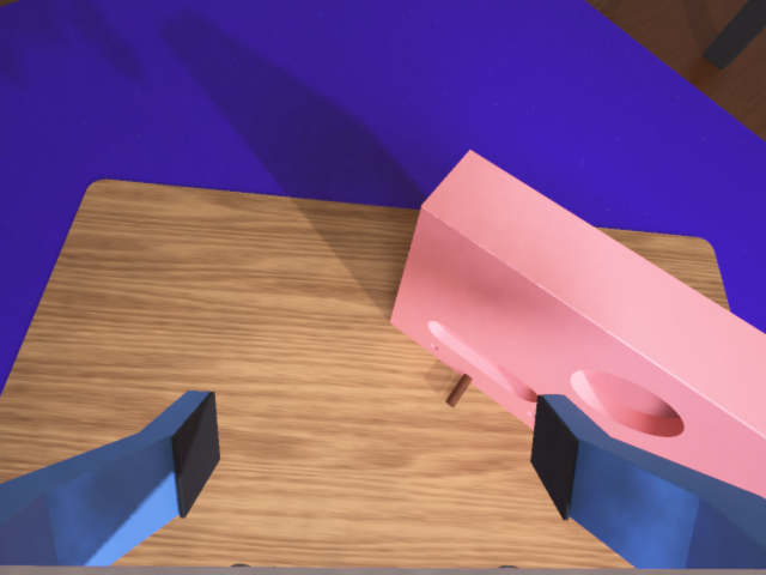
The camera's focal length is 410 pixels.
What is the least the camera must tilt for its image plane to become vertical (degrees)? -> 67°
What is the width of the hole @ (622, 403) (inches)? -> 1.9 inches
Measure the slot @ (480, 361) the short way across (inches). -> 1.2 inches
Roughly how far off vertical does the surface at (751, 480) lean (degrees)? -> 0°
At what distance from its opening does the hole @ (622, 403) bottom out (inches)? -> 0.4 inches
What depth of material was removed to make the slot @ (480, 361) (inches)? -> 0.3 inches
